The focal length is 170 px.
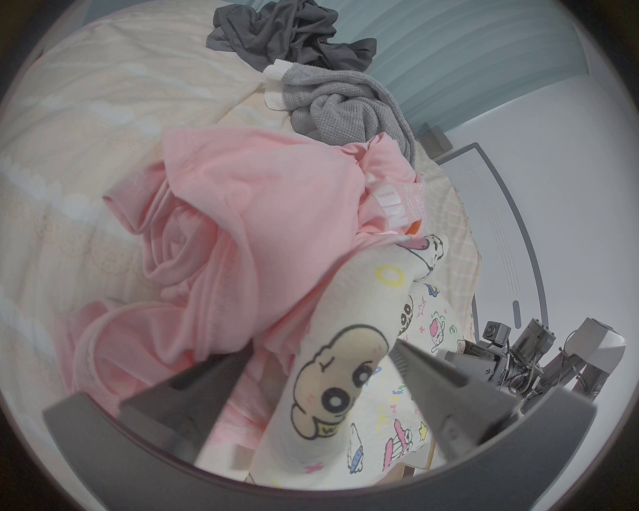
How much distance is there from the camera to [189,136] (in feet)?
0.226

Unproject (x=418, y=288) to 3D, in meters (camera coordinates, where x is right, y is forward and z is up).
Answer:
(0.107, 0.167, -0.036)

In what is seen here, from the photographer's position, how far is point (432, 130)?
1155 mm

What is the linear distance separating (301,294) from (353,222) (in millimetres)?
59

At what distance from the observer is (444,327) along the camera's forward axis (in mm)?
190

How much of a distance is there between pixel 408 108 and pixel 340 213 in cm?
170.0

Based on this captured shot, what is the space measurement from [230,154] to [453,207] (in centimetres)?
95.1

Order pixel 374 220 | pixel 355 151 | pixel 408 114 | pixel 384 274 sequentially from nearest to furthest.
1. pixel 384 274
2. pixel 374 220
3. pixel 355 151
4. pixel 408 114

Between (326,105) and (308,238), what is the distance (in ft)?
0.493

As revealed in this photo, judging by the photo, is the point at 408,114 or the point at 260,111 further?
the point at 408,114

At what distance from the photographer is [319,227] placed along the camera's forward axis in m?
0.092

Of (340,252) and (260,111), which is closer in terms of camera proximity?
(340,252)

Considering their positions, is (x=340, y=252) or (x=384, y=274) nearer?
(x=384, y=274)

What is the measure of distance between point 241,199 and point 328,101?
0.150 metres

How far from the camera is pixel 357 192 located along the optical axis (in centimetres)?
12.1

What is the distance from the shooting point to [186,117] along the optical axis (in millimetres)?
95

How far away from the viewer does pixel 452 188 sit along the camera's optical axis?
0.731 m

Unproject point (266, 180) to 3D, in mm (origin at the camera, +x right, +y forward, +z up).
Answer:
(-27, 84, 39)

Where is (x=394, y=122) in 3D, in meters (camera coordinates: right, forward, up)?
(0.084, 0.150, 0.145)

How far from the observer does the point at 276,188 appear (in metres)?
0.085

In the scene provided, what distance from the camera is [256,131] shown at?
8.7 cm

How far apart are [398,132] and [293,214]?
168 mm

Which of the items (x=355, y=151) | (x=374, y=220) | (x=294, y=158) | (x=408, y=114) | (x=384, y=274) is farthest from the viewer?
(x=408, y=114)
